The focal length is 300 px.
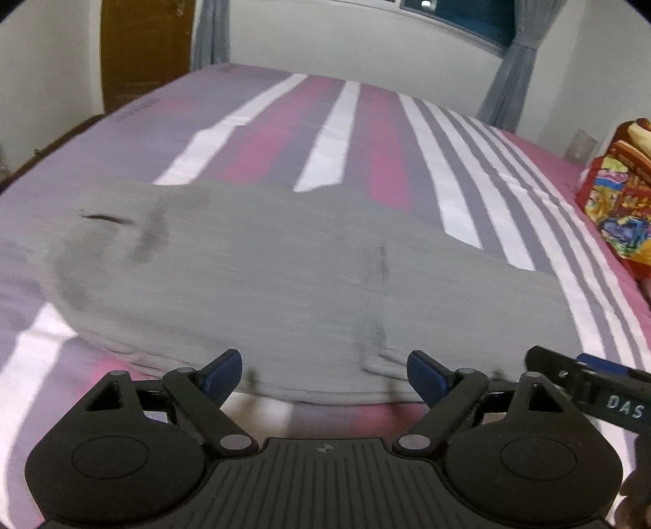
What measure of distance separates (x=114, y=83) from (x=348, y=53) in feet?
5.678

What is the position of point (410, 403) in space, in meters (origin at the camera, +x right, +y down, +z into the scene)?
(0.065, 0.092, 0.207)

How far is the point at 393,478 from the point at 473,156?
757 mm

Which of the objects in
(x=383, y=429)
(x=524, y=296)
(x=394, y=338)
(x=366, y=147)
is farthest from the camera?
(x=366, y=147)

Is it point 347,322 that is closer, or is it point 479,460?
point 479,460

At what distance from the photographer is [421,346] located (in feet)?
0.805

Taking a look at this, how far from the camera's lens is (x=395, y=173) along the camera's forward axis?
0.457 meters

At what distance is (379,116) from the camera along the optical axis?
26.96 inches

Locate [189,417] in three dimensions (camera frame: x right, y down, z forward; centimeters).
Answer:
(-3.6, 3.6, 6.9)

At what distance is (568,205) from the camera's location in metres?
0.604

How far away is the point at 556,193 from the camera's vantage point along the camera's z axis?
63.3 centimetres

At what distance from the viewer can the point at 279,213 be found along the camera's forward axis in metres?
0.334

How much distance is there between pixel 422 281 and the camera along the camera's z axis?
294 mm

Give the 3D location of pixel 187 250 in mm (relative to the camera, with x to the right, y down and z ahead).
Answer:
(-133, -30, 273)

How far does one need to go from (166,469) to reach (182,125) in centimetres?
59.9

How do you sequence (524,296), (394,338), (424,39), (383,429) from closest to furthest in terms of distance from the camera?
(383,429) < (394,338) < (524,296) < (424,39)

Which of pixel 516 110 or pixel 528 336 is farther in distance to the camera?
pixel 516 110

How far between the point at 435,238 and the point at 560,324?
8.13 inches

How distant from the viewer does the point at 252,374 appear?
8.00 inches

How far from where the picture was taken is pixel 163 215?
0.978ft

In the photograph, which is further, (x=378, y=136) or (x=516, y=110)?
(x=516, y=110)

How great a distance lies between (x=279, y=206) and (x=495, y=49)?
78.99 inches

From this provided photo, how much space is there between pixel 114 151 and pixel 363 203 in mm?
424
